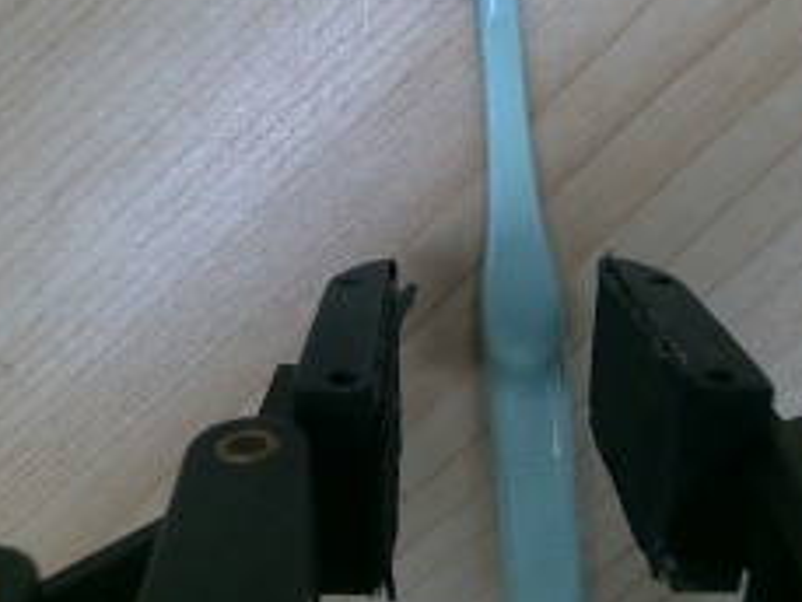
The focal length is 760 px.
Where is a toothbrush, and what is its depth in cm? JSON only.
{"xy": [537, 586], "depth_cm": 12.7}
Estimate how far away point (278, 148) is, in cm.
11.8
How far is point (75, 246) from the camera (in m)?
0.123
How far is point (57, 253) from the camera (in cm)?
12.3
